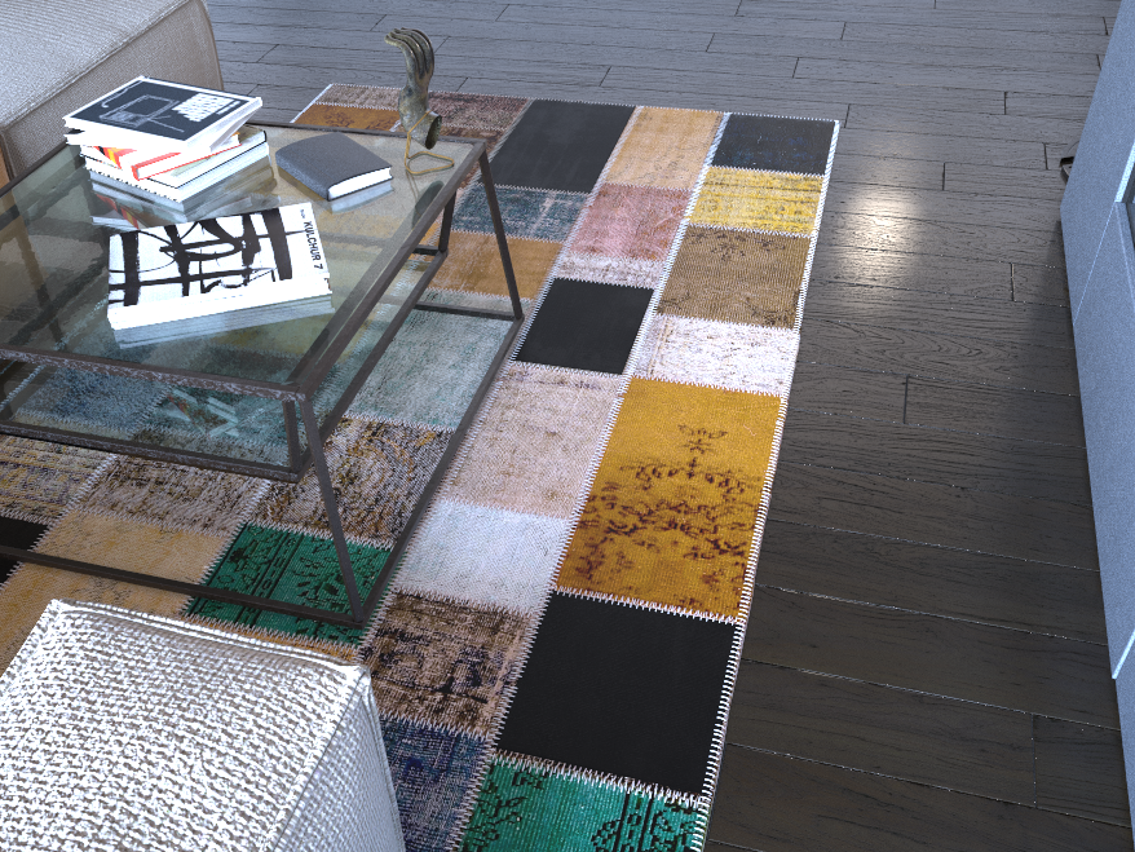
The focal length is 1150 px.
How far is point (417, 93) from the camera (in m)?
1.82
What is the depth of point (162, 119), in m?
1.92
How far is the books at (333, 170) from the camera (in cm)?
191.8
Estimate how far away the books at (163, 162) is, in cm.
194.1
